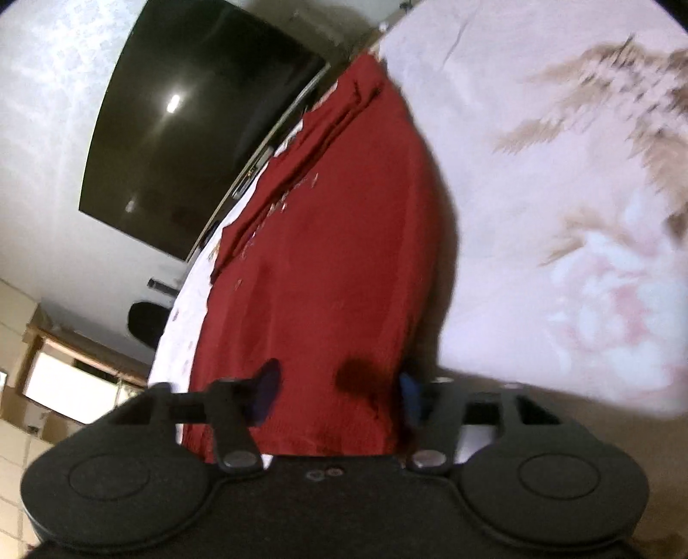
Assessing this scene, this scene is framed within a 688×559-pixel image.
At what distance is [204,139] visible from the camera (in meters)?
1.015

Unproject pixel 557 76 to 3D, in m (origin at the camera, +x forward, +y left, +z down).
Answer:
(0.142, -0.147, -0.149)

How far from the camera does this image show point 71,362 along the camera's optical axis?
2702mm

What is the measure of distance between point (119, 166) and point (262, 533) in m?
1.473

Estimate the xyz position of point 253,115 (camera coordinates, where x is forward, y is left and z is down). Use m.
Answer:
(0.966, 0.308, -0.633)

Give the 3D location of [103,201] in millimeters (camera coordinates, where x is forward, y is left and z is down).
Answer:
(1148, 1114, -441)

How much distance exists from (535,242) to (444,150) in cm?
11.6

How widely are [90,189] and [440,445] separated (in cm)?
163.9

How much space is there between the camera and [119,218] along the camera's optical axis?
124.5 centimetres

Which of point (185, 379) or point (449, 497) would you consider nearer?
point (449, 497)

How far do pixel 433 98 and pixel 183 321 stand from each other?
723 mm

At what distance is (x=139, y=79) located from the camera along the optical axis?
0.761m

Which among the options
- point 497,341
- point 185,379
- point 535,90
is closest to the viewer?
point 497,341

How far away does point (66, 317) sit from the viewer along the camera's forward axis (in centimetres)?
232.5

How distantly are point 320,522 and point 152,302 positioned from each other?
258.5 centimetres

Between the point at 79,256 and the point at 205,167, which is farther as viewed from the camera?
the point at 79,256

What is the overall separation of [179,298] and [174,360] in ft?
0.933

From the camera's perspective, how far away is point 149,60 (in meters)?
0.714

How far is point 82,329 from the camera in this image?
2.469 metres

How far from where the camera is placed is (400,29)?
1.384 ft

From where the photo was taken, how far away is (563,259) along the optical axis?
0.385 feet

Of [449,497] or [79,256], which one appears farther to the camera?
[79,256]

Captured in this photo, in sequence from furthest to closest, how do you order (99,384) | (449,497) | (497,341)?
(99,384) → (497,341) → (449,497)
